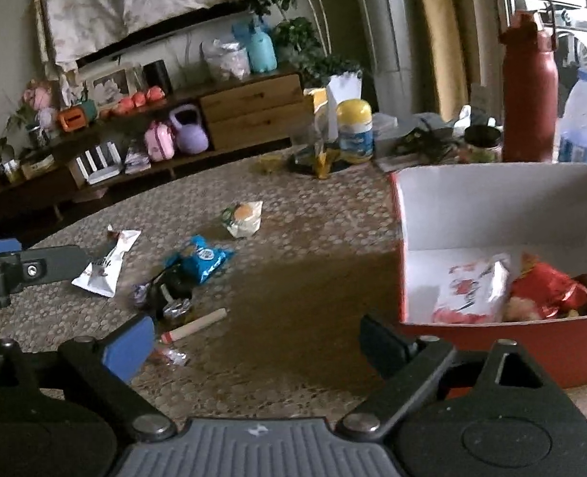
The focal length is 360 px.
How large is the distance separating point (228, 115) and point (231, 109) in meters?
0.04

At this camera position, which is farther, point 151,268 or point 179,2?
point 179,2

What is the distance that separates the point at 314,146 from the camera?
1.970 feet

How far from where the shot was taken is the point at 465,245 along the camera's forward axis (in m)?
0.40

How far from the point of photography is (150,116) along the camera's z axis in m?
1.74

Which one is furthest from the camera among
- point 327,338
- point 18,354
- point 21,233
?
point 21,233

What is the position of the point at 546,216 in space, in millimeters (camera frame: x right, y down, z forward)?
(307, -24, 354)

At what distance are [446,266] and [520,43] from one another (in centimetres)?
36.4

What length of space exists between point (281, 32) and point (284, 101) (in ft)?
1.25

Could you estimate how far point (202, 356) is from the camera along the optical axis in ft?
1.16

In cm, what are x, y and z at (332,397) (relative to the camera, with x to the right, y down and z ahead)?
(3.6, 13.8, 29.0)

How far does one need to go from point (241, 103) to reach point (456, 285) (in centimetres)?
154.9

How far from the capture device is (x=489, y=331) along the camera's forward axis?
196mm

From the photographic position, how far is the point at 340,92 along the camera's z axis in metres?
1.68

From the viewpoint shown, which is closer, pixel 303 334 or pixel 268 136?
pixel 303 334

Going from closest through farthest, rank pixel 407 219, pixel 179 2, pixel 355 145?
pixel 407 219 < pixel 355 145 < pixel 179 2

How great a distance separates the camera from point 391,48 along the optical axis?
1508 mm

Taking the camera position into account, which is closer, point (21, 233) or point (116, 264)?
point (116, 264)

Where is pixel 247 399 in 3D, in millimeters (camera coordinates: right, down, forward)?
(-39, 147, 302)

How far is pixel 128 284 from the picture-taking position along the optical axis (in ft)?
1.57

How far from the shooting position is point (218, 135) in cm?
171.6

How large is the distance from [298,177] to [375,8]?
132.0 centimetres

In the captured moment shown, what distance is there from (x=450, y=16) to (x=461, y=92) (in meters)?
0.37
